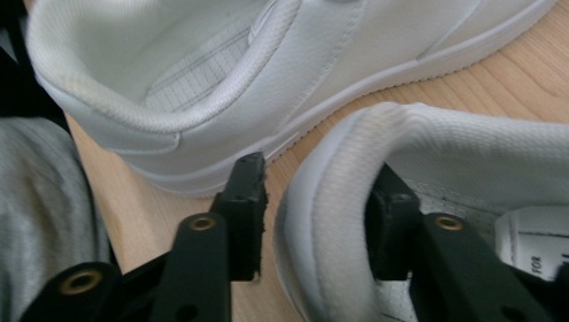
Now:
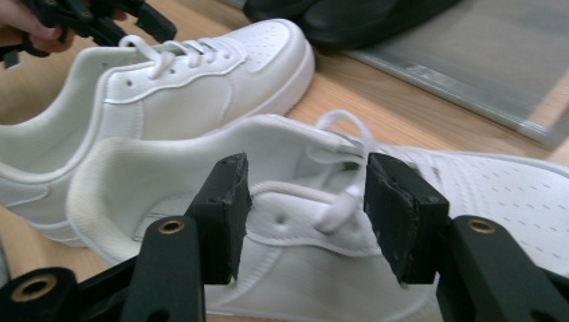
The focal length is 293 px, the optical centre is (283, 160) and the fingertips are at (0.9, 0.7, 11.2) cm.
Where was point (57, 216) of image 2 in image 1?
[178, 169]
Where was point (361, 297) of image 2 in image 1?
out of view
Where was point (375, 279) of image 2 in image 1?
out of view
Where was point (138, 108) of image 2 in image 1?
[358, 12]
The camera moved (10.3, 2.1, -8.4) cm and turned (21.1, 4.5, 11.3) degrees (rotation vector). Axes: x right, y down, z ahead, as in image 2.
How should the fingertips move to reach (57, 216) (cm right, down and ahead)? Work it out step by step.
In image 1: (178, 169)
Lens distortion: small
With the camera's turn undone = (178, 169) rotated by (-21.1, -4.5, -11.3) degrees = (155, 312)
Shift in x = 155 - 57 = 98 px
Pixels from centre = 155 - 283 = -128 px
Depth = (focal length × move right - pixels from centre × move ahead) / shift = (293 × 10.3 - (-128) × (-8.4)) / 98 = (3017.9 - 1075.2) / 98 = 1942.7 / 98 = 19.8 cm
Right of the camera ≈ -15.5 cm
Down from the camera ≈ 3.8 cm
Offset = (right, down, depth) - fingertips = (-15.5, 3.8, 19.8) - (0.9, 0.7, 11.2) = (-16.4, 3.1, 8.6) cm
Between the fingers? no
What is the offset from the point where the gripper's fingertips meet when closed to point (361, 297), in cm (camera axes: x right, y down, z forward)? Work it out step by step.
In image 1: out of view, so can't triangulate
Depth by eye ≈ 13.1 cm
Right of the camera = (x - centre x) × depth / focal length = (361 - 283) × 13.1 / 293 = 3.5 cm
Down from the camera = (y - centre y) × depth / focal length = (297 - 160) × 13.1 / 293 = 6.1 cm
Offset = (right, down, depth) - fingertips = (3.5, 6.1, 13.1) - (0.9, 0.7, 11.2) = (2.6, 5.4, 1.9) cm
Between the fingers? no
